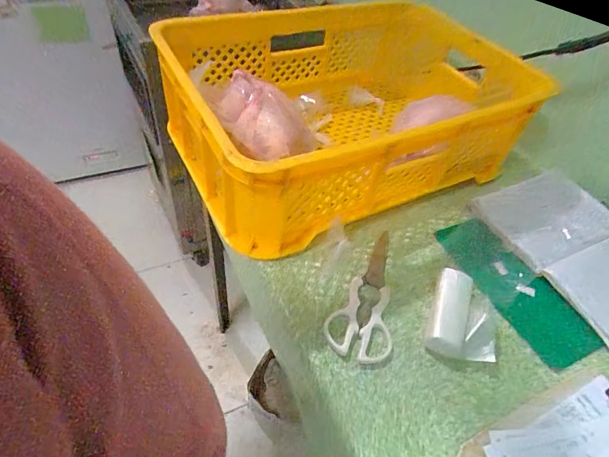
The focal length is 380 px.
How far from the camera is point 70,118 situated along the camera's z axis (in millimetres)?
1216

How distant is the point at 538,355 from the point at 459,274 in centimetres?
12.5

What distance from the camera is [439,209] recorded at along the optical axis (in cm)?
58.9

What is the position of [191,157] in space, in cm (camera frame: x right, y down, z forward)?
(-16.9, -10.5, 56.1)

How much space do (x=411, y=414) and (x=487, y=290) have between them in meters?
0.200

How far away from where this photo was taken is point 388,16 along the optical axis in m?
0.682

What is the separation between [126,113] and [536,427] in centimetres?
124.5

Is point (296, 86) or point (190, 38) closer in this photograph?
point (190, 38)

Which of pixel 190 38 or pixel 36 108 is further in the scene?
pixel 36 108

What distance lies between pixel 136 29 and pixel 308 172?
2.103 feet

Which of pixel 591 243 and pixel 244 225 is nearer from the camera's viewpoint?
pixel 244 225

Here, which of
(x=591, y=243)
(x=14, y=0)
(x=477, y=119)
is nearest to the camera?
(x=477, y=119)

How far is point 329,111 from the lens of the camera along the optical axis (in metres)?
0.707

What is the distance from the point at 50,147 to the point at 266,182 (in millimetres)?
1213

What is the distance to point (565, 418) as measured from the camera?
396 millimetres

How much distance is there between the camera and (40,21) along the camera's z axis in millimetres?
1051

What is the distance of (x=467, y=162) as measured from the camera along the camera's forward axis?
573mm

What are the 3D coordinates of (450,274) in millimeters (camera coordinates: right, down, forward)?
(190, 61, 499)

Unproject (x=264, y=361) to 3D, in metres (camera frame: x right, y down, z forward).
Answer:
(-0.110, 0.368, 1.039)

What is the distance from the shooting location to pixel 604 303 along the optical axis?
1.634 feet

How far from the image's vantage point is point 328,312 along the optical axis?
45.5 centimetres

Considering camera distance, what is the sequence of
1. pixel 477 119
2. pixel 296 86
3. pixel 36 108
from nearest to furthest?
pixel 477 119 < pixel 296 86 < pixel 36 108

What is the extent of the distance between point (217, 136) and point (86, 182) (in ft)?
3.818
